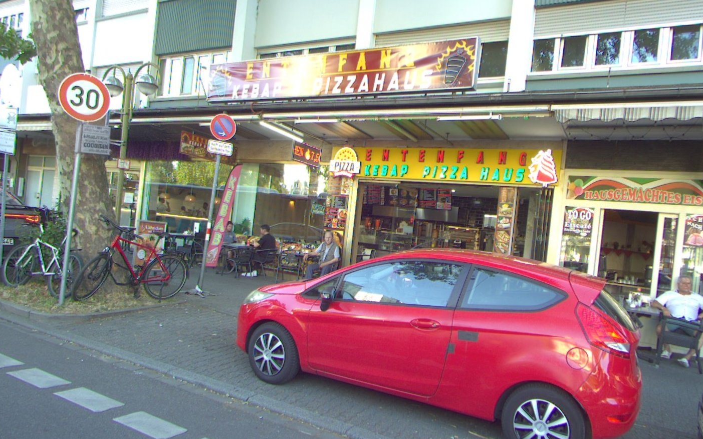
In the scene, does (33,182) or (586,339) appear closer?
(586,339)

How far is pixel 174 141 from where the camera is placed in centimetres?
1410

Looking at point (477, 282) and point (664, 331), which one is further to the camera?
point (664, 331)

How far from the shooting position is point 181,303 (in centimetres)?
760

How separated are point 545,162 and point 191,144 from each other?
7862 millimetres

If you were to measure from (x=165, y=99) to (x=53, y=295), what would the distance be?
29.1 feet

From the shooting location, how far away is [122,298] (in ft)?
23.9

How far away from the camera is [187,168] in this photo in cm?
1747

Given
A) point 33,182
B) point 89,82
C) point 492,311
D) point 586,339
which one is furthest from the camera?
point 33,182

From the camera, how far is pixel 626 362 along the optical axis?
11.4 feet

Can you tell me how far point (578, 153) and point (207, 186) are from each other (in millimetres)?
16957

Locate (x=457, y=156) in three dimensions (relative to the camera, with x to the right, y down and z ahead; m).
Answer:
(2.15, -1.22, 10.02)

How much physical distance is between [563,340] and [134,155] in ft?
46.6

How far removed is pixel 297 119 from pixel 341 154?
6.55ft

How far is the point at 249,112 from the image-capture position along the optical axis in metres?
10.4

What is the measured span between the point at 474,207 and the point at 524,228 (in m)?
1.70

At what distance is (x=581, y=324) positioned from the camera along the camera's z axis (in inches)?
142

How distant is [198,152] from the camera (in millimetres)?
11982

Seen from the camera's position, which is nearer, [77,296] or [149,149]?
[77,296]

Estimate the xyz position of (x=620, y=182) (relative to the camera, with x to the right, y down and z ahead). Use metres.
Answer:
(4.67, -0.61, 8.54)

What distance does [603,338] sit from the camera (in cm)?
352

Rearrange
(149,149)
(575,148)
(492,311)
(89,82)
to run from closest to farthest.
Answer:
(492,311)
(89,82)
(575,148)
(149,149)

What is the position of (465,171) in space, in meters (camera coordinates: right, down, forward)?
(2.25, -0.91, 9.79)
